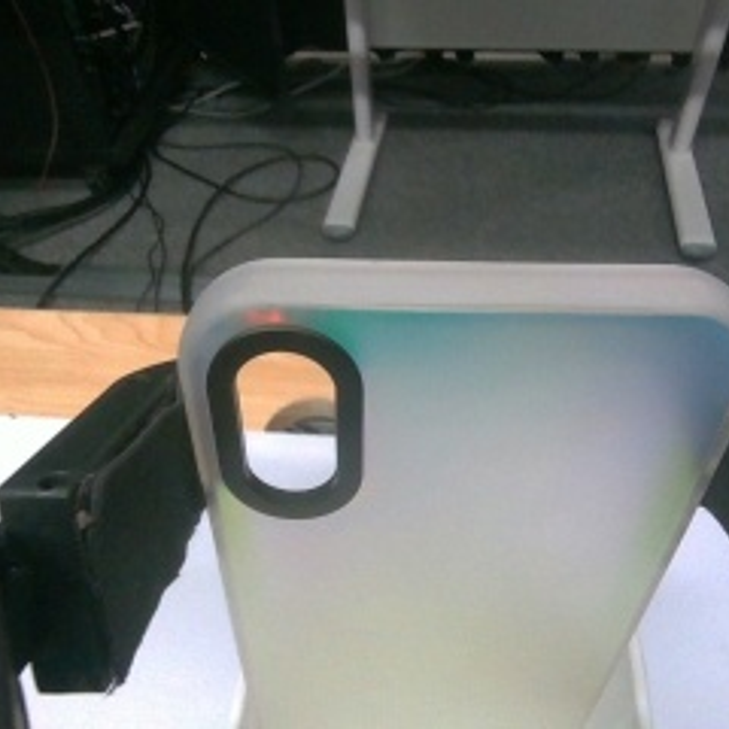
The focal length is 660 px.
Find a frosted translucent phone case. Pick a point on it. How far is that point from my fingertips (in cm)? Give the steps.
Where the fingertips would meet: at (439, 413), depth ≈ 11.2 cm
Frosted translucent phone case: at (438, 584), depth ≈ 9.4 cm
Forward = object depth - fingertip depth = 9.4 - 11.2 = -1.8 cm
Right of the fingertips ≈ -0.1 cm
Down from the fingertips ≈ 2.3 cm
Straight-line distance = sqrt(forward^2 + right^2 + down^2) = sqrt((-1.8)^2 + (-0.1)^2 + 2.3^2) = 2.9 cm
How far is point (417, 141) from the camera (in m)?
1.644
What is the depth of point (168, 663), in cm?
25.4
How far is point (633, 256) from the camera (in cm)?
135.2
